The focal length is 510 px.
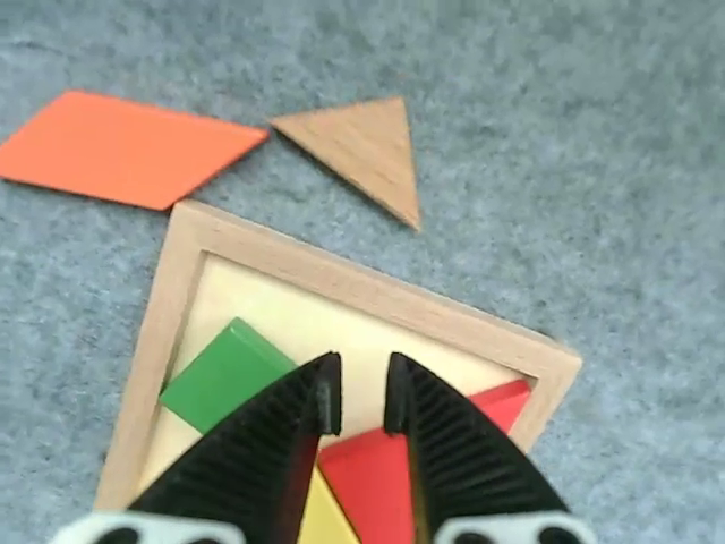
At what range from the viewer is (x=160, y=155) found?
131 millimetres

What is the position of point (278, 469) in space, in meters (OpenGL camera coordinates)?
(-0.017, -0.033, -0.087)

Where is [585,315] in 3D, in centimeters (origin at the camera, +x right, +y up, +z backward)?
(6.2, -1.3, -15.2)

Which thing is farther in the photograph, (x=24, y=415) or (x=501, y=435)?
(x=24, y=415)

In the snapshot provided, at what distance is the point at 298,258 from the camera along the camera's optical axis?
140 millimetres

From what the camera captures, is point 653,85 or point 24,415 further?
point 24,415

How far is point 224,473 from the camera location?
8.5cm

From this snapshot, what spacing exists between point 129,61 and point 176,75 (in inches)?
0.47

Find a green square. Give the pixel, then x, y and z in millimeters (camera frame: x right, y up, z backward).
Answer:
(228,375), at (-42, -30, -147)

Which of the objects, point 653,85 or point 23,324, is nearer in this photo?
point 653,85

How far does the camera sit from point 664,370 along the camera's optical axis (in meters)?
0.157

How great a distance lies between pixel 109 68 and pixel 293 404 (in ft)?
0.321

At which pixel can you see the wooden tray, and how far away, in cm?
(374, 292), 14.3 cm

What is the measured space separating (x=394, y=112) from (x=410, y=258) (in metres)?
0.040

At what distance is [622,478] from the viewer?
6.70 inches

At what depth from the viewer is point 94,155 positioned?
131mm

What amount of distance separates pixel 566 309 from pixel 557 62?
0.068 metres

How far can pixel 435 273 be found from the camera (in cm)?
14.8

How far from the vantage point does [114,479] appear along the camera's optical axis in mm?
164
